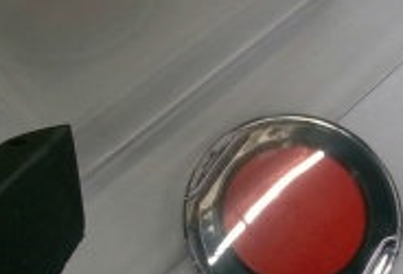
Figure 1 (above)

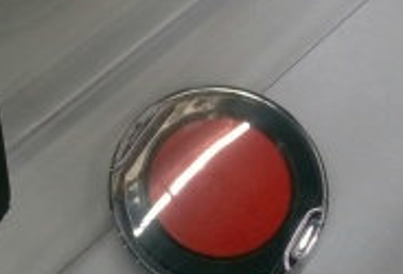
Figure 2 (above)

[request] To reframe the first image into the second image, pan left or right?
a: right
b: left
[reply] a
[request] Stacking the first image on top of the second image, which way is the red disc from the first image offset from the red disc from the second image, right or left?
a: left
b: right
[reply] b
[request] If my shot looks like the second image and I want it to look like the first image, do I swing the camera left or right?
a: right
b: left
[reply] b
